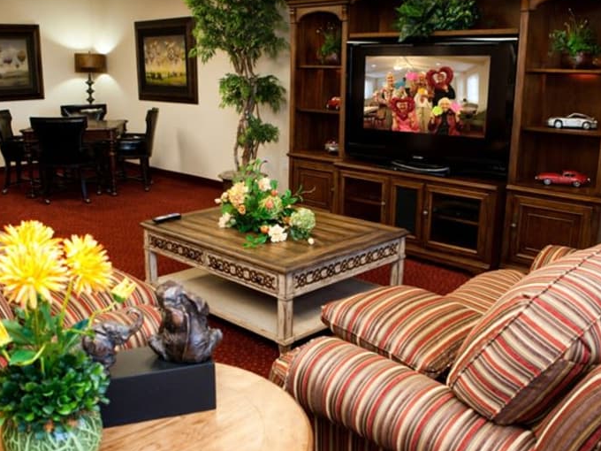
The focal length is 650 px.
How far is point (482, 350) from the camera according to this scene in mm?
1572

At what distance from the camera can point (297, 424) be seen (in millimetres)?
1620

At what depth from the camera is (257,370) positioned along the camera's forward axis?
10.5ft

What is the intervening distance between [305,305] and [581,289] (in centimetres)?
217

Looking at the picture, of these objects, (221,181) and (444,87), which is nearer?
(444,87)

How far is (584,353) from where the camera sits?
148cm

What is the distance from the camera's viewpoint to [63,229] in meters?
5.70

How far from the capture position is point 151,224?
12.7 ft

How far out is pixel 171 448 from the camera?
59.1 inches

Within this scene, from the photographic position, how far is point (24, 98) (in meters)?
8.64

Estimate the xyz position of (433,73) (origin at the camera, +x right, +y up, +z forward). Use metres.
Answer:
(0.98, 1.12, 4.83)

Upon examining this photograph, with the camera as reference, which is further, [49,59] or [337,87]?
[49,59]

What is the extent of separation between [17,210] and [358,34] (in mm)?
3864

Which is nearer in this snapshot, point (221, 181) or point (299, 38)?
point (299, 38)

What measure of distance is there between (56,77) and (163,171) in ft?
7.09

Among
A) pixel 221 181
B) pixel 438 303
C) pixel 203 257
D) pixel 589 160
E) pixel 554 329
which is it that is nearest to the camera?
pixel 554 329

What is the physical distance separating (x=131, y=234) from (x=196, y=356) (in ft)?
13.6

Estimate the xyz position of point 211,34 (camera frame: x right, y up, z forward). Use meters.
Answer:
(-0.84, 1.80, 6.05)

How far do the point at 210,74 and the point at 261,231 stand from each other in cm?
429

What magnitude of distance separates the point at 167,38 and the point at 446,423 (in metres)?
7.07

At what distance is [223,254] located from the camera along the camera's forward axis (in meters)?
3.43

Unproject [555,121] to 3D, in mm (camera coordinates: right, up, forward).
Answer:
(1675, 684, 4337)

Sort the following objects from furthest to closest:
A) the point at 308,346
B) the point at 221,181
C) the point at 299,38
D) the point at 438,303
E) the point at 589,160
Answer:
the point at 221,181
the point at 299,38
the point at 589,160
the point at 438,303
the point at 308,346
